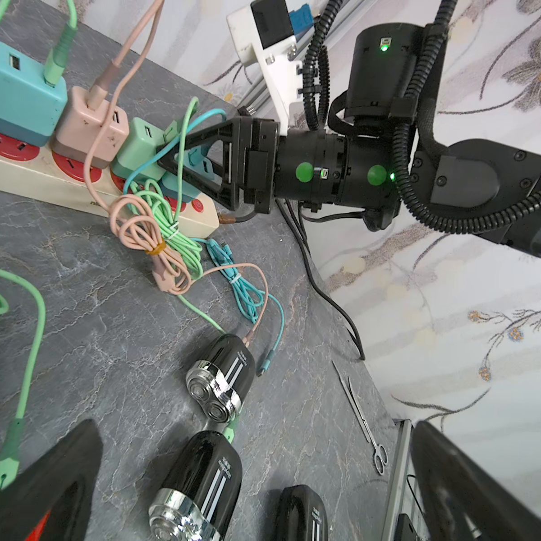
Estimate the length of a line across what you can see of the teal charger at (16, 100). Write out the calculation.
Real size ≈ 4.9 cm
Edge pixels: (4, 134), (33, 59)
Size in the image = sqrt((33 - 4)^2 + (134 - 59)^2) = 80 px
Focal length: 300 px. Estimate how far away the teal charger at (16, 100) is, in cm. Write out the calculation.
Depth = focal length * real size / size in the image = 300 * 4.9 / 80 = 18.4 cm
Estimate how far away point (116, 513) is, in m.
0.187
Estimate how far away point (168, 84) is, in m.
0.479
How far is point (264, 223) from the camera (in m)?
0.528
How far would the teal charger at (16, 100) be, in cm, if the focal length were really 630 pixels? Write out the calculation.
Depth = focal length * real size / size in the image = 630 * 4.9 / 80 = 38.6 cm
